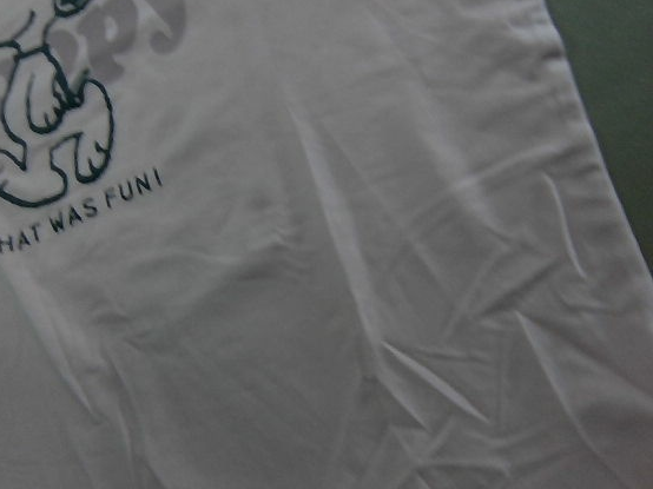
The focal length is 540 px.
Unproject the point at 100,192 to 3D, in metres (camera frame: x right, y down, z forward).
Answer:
(-0.114, -0.026, 0.274)

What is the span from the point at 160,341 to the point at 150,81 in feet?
0.425

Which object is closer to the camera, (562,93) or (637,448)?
(637,448)

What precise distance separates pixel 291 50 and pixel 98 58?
107 mm

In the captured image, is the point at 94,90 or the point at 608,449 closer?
the point at 608,449

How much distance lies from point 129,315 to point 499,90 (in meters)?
0.197

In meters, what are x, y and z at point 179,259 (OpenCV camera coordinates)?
(-0.070, 0.007, 0.259)

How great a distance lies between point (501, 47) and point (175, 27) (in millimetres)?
158

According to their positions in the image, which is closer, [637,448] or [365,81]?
[637,448]

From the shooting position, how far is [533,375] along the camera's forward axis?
8.38 inches

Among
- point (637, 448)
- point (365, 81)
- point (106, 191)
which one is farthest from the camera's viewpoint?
point (106, 191)

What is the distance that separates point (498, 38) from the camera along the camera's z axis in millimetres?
230

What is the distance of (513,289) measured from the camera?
218mm

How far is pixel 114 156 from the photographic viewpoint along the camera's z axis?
0.899ft

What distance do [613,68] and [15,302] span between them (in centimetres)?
29.9

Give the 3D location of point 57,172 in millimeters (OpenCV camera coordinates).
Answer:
(-141, -38, 284)

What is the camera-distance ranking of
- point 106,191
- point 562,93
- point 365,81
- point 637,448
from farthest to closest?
1. point 106,191
2. point 365,81
3. point 562,93
4. point 637,448

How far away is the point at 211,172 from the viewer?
260mm

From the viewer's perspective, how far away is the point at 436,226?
0.751 feet

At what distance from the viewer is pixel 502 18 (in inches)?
9.08

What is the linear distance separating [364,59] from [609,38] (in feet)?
0.324

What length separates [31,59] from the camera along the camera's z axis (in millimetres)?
297

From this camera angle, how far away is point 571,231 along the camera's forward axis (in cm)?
21.4
